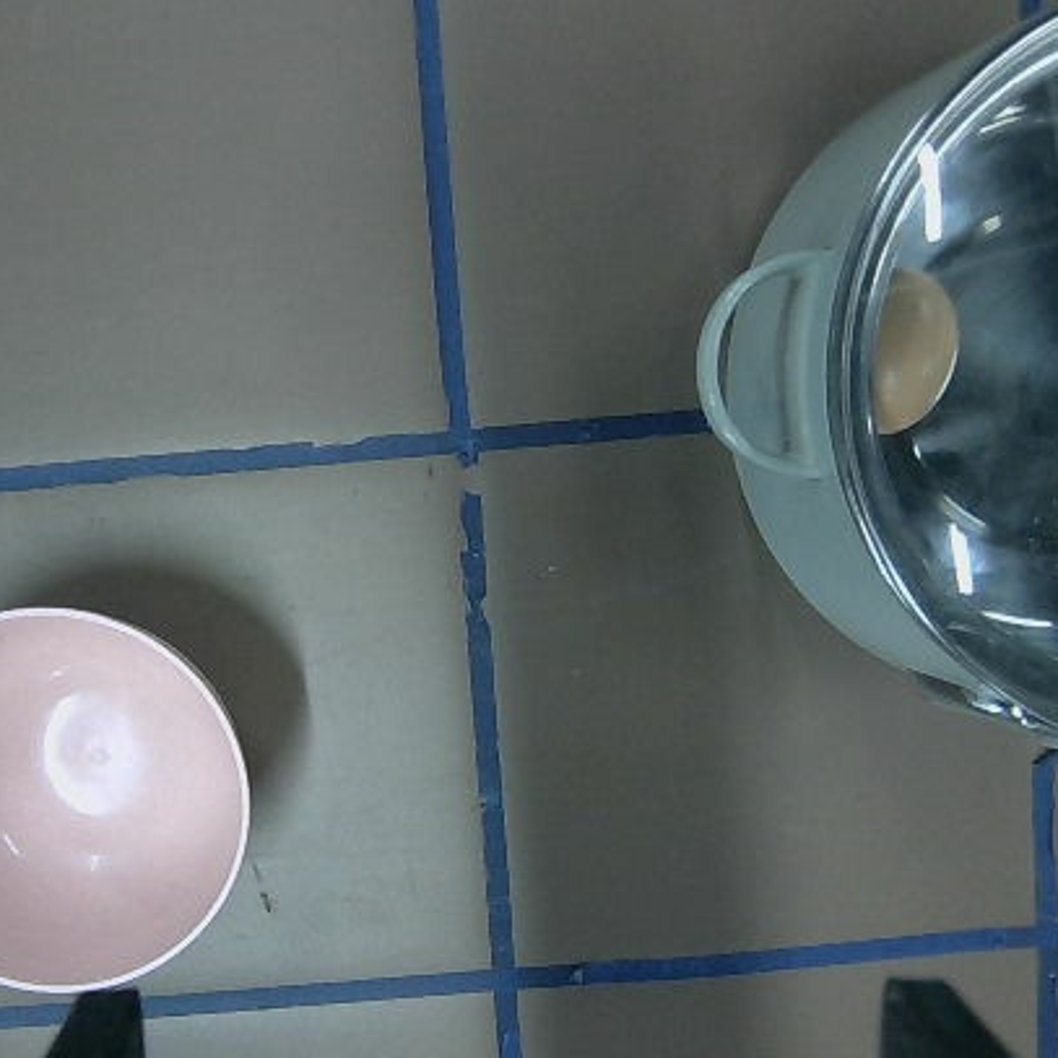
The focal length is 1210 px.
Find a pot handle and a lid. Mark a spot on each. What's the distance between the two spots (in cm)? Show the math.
Pot handle: pixel (804, 266), depth: about 38.4 cm
Lid: pixel (1035, 326), depth: about 46.6 cm
Gap across the image: about 11.7 cm
Depth gap = 46.6 - 38.4 = 8.2 cm
Total distance = sqrt(gap across the image^2 + depth gap^2) = sqrt(11.7^2 + 8.2^2) = 14.3 cm
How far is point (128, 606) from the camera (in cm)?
51.7
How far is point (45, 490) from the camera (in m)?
0.511
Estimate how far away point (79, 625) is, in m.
0.465
